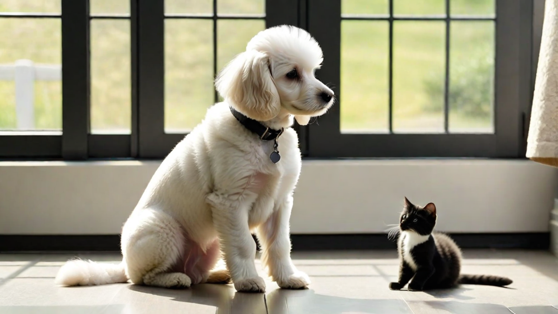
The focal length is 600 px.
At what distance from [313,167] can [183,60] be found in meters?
0.88

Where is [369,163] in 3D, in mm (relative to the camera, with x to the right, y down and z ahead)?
(456, 33, 3021)

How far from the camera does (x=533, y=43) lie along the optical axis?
3109 millimetres

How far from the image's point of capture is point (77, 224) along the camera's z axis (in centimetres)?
297

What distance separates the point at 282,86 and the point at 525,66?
1707 mm

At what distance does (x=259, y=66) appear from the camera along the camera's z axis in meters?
1.96

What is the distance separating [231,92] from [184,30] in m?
1.25

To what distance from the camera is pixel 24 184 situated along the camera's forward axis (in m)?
2.96

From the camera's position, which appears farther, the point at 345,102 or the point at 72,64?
the point at 345,102

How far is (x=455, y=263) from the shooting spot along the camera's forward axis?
228 cm

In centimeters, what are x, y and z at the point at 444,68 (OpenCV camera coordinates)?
(87, -46, 316)

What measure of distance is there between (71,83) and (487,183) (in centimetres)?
217

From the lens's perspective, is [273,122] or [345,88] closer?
[273,122]

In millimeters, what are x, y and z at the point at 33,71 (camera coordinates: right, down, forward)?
(-1332, -465, 3273)

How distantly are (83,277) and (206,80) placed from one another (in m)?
1.33

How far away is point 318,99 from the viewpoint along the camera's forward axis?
6.59ft

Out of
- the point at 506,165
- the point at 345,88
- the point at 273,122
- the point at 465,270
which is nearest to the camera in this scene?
the point at 273,122

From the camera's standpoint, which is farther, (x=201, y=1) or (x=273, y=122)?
(x=201, y=1)

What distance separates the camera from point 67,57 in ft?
10.1

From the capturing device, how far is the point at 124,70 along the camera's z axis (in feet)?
10.6

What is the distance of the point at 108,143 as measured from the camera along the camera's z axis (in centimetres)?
312

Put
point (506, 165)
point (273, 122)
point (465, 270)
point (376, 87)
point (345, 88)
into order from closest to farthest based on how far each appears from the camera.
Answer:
1. point (273, 122)
2. point (465, 270)
3. point (506, 165)
4. point (376, 87)
5. point (345, 88)

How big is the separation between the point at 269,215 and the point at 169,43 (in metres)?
1.34
